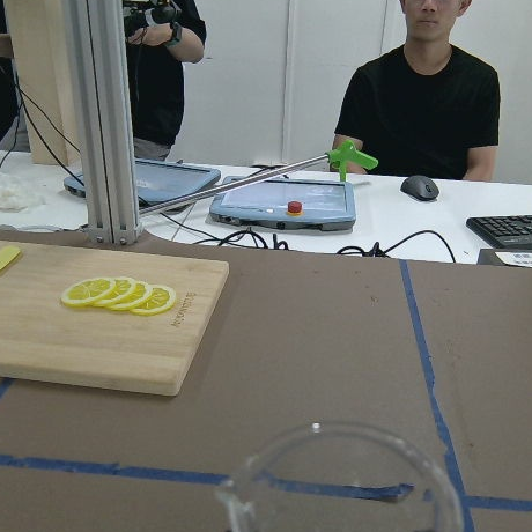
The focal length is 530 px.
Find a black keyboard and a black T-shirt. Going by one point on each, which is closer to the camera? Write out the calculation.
Black keyboard: pixel (507, 231), depth: about 106.6 cm
Black T-shirt: pixel (416, 122), depth: about 160.9 cm
Comparison: 106.6 < 160.9
Answer: black keyboard
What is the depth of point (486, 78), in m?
1.562
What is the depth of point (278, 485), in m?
0.405
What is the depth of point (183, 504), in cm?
39.0
